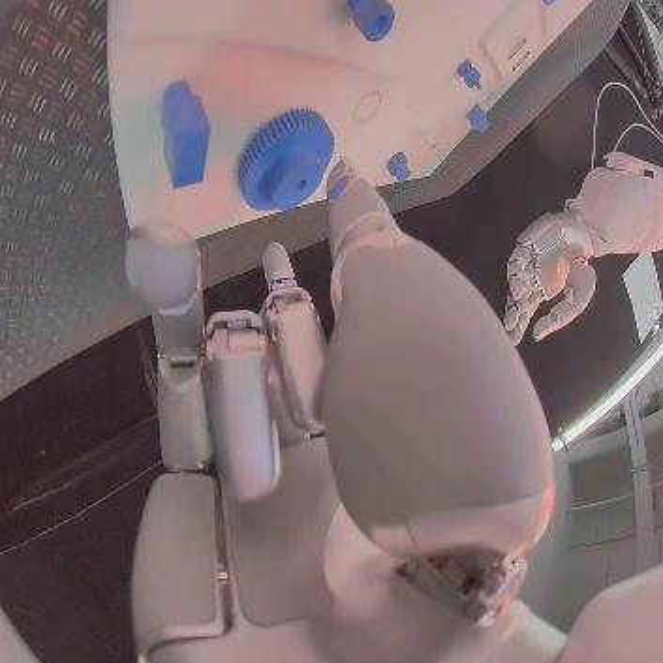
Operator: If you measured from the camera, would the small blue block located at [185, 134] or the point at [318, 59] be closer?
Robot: the small blue block located at [185, 134]
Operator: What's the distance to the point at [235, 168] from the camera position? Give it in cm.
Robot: 12.1 cm
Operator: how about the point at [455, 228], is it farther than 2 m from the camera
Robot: no
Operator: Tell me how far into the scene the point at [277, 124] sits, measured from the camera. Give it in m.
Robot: 0.105 m
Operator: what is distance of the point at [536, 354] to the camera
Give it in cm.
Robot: 86.1 cm
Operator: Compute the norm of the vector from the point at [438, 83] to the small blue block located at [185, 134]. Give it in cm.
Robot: 19.1 cm
